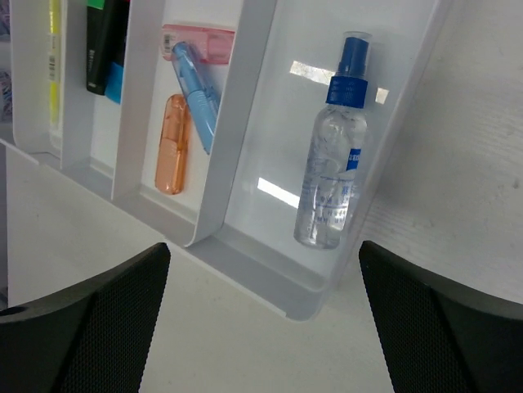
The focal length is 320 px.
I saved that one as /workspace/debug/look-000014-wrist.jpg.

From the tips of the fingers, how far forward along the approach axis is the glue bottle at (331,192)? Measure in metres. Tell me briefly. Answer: 0.051 m along the approach axis.
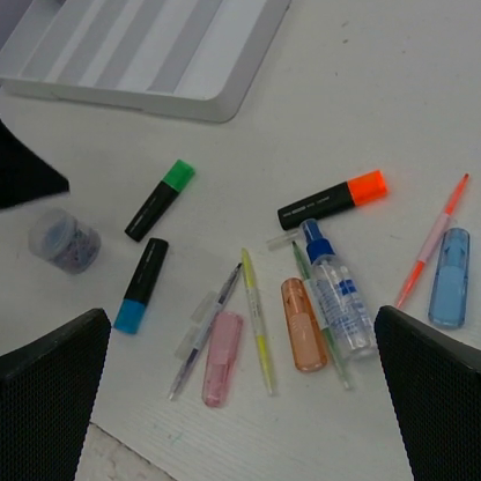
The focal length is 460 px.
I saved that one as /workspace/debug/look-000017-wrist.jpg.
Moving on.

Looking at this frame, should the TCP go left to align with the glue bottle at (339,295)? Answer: Nope
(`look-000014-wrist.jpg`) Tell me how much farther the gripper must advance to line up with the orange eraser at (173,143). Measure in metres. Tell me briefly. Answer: Looks like 0.130 m.
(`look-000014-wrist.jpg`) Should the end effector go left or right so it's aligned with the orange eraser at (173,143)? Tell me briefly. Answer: The answer is left.
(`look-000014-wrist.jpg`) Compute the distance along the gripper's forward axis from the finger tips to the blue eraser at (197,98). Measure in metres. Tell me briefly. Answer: About 0.132 m along the axis.
